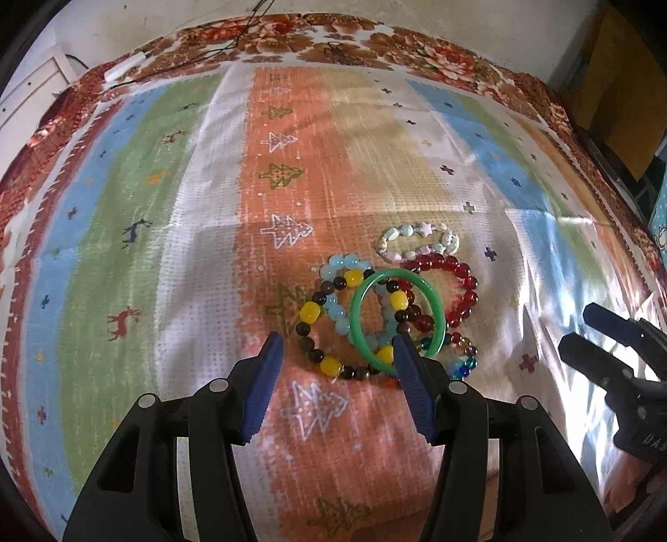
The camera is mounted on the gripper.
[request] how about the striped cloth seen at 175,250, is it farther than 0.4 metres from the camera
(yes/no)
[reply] No.
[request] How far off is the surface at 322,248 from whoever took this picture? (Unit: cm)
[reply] 20.2 centimetres.
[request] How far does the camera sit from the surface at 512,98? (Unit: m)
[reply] 0.561 metres.
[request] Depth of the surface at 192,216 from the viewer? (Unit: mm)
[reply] 196 millimetres.
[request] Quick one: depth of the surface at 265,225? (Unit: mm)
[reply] 204 millimetres.
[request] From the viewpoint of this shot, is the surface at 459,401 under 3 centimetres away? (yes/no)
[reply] No.
